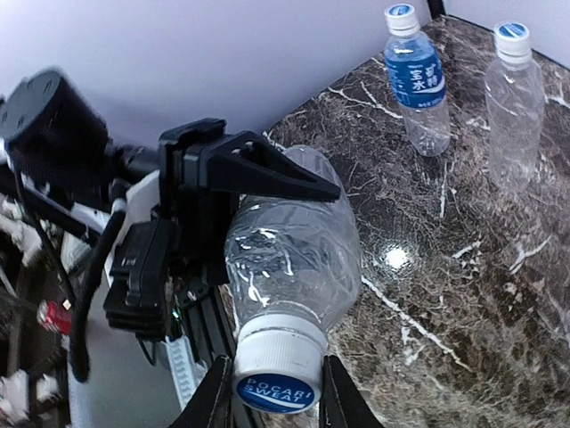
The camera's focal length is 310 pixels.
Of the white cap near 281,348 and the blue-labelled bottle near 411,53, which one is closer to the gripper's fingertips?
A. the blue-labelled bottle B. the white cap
B. the white cap
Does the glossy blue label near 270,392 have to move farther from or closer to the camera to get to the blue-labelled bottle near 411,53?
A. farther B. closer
A. farther
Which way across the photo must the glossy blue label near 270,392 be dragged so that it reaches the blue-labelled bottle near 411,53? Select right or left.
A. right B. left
A. right
